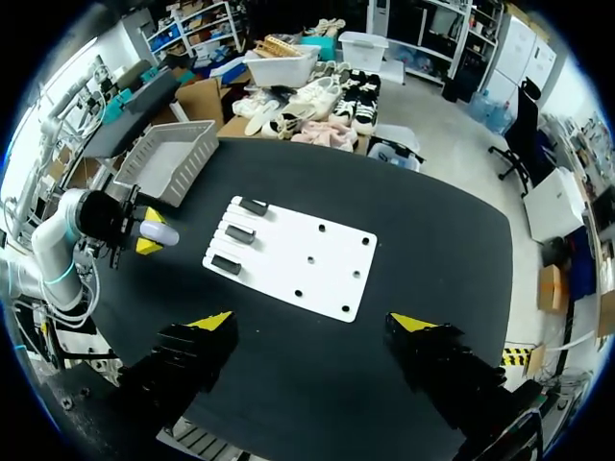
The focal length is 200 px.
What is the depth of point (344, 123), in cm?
76.4
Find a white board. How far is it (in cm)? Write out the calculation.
Position in the image: (308, 261)
Opposite edges: (276, 298), (301, 213)
Size in pixels = √((301 - 276)² + (298 - 213)²) = 89 px
Real size ≈ 15.9 cm
Distance from the camera = focal length · real size / size in pixels = 200 · 15.9 / 89 = 35.7 cm
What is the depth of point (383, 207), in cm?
37.9
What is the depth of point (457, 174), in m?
1.29
